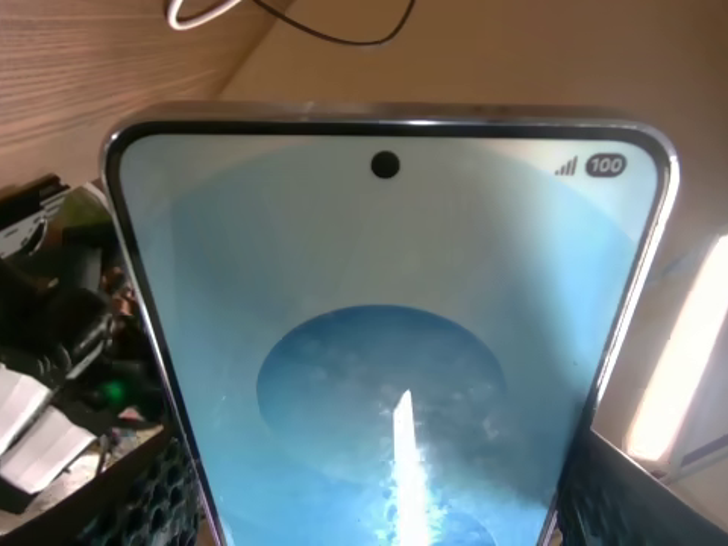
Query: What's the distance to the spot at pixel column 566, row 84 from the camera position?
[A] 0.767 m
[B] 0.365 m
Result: A
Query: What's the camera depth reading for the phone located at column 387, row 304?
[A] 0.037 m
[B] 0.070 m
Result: B
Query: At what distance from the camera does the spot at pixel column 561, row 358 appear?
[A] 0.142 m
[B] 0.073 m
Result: B
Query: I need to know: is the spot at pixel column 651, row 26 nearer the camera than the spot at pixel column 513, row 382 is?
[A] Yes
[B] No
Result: B
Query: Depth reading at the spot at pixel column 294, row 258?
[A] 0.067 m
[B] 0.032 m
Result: A
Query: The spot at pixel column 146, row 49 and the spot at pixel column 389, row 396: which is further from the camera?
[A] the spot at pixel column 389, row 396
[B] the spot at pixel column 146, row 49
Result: B
